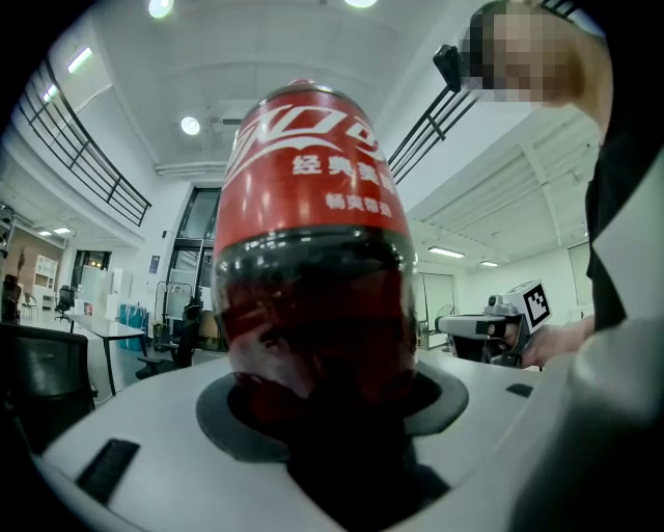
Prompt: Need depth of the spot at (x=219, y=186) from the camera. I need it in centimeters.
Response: 364.9

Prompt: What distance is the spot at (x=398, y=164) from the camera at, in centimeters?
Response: 231.3

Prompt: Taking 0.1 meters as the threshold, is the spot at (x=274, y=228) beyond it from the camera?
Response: no

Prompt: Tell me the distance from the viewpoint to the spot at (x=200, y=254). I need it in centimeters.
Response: 323.5

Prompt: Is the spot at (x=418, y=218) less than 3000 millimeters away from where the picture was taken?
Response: yes

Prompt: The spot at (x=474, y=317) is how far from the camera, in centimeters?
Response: 16.8

